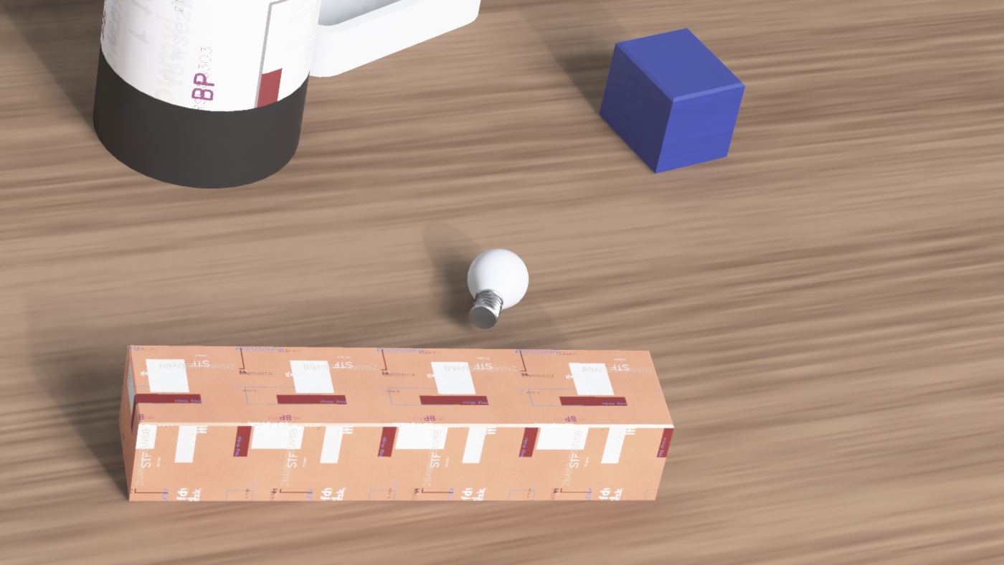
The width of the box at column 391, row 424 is 0.06 metres.
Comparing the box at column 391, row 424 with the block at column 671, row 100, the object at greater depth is the block.
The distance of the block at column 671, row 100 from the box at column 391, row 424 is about 0.26 metres.
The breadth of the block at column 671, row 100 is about 0.07 metres.
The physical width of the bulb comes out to 0.02 metres.
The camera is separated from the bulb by 1.24 metres.
